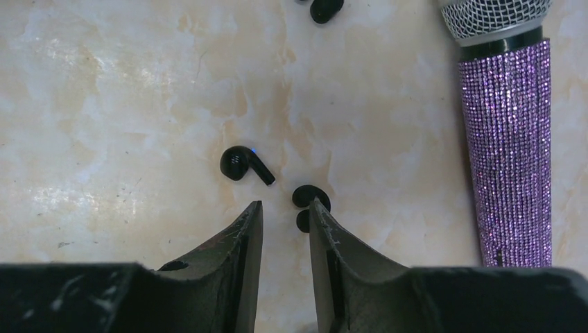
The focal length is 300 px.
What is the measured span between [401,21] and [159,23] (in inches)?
5.03

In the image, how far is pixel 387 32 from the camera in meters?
0.17

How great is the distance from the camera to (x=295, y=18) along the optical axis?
0.504 ft

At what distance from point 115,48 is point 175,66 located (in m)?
0.03

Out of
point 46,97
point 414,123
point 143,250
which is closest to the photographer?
point 46,97

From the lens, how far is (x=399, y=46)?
0.17 metres

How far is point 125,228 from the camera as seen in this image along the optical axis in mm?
155

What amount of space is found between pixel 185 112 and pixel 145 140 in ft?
0.08

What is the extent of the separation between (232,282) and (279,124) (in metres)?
0.10

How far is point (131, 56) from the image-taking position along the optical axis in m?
0.14

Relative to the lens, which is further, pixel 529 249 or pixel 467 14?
pixel 529 249

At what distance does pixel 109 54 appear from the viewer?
0.450 ft

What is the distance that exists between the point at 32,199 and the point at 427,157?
0.22 meters

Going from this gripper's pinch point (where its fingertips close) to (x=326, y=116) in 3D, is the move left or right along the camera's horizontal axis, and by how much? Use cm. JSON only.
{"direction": "right", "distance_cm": 2.2}

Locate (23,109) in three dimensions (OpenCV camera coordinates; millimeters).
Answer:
(-122, -27, 134)

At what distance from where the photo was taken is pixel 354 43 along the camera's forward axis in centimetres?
16.4

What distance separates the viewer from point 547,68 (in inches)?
5.80

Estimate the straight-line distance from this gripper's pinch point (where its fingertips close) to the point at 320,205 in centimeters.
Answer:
1.9

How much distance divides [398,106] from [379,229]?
0.256 ft

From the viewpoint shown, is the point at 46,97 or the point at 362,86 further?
the point at 362,86

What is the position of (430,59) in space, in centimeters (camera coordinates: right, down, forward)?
(8.1, -6.5, 17.6)

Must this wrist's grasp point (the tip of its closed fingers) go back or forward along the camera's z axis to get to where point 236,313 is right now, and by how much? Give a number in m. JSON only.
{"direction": "back", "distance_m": 0.073}

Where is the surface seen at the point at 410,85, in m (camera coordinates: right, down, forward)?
(0.069, -0.049, 0.177)

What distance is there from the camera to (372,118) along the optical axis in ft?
0.57

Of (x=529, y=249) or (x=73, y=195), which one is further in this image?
(x=529, y=249)

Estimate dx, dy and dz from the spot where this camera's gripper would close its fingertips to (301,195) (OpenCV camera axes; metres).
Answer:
(0.008, -0.006, 0.017)

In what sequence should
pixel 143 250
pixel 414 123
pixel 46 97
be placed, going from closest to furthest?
pixel 46 97 < pixel 143 250 < pixel 414 123
